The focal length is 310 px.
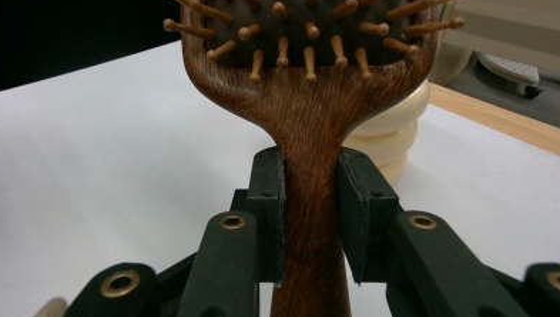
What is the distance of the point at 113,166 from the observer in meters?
0.304

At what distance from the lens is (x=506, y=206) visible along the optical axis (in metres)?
0.262

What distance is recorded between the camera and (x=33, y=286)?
0.214 meters

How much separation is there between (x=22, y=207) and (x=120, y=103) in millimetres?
169

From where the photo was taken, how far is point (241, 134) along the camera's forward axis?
0.341 m

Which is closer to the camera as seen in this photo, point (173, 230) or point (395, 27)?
point (395, 27)

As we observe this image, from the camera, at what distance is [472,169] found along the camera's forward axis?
29.7 centimetres

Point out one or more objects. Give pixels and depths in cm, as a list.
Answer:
- hairbrush (315,197): 8.9 cm

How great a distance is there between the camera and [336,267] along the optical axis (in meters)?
0.087

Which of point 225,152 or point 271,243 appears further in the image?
point 225,152

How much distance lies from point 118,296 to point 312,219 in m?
0.051

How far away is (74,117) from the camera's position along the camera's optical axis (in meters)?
0.367

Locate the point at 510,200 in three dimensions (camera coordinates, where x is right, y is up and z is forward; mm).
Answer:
(201, -37, 267)

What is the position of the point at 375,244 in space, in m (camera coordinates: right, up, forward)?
(0.023, -0.020, 0.073)

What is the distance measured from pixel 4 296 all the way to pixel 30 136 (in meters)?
0.197

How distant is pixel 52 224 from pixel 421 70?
289 mm

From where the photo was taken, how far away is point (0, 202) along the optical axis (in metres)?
0.270
